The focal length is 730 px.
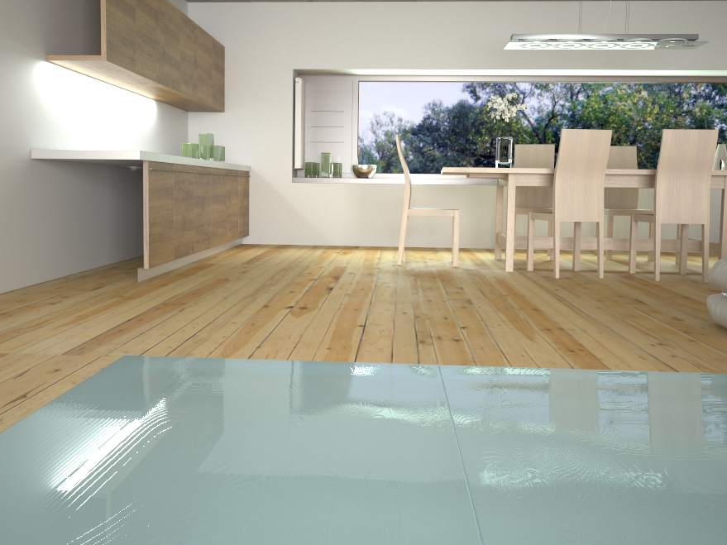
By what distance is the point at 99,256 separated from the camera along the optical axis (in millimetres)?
5282

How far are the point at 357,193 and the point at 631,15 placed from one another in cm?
319

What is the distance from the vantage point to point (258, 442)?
1.76m

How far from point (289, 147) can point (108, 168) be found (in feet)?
7.78

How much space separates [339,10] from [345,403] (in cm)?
596

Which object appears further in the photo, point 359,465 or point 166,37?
point 166,37

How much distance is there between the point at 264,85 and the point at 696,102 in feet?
14.6

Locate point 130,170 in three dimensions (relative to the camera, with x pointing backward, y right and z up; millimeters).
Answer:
(-5837, -1882, 820)

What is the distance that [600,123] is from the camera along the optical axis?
7.67 metres

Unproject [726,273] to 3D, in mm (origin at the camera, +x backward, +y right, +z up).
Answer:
(-3174, 1548, -2)

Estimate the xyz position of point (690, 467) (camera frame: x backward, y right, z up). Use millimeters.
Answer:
(-1660, 721, -430)

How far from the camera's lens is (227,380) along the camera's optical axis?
2.29m

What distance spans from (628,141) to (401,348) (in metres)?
5.79

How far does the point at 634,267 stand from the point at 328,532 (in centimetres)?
463

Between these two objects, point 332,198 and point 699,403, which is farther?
point 332,198

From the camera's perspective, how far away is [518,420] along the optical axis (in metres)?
1.96

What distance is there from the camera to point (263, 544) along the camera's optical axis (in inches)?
49.7

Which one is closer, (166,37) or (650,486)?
(650,486)

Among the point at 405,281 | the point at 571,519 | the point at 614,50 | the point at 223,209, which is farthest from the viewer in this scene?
the point at 614,50

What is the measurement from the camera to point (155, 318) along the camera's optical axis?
10.8 ft

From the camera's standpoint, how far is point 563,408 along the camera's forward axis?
2.07 meters

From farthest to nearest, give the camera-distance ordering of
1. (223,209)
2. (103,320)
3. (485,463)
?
(223,209)
(103,320)
(485,463)

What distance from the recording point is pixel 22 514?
1349 millimetres
